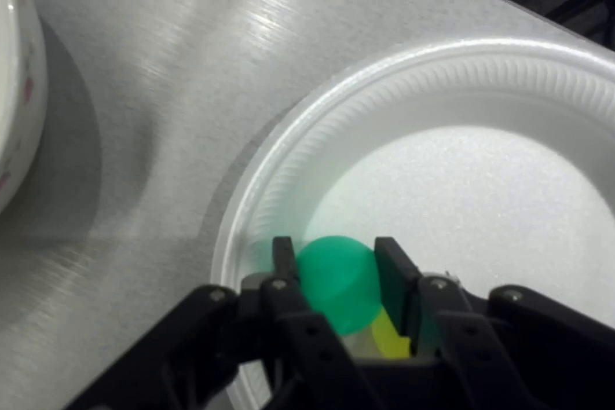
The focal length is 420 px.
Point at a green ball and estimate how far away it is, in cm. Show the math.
Location: (337, 265)
Endpoints: (331, 236), (349, 333)
Span in pixels = √((349 - 331)² + (333 - 236)²) = 99 px
True span ≈ 4.0 cm
Depth = focal length × true span / span in pixels = 420 × 4.0 / 99 = 17.0 cm
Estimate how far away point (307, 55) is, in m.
0.203
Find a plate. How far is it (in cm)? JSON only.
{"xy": [448, 152], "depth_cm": 20.2}
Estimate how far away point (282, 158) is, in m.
0.184
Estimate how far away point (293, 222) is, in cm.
20.2
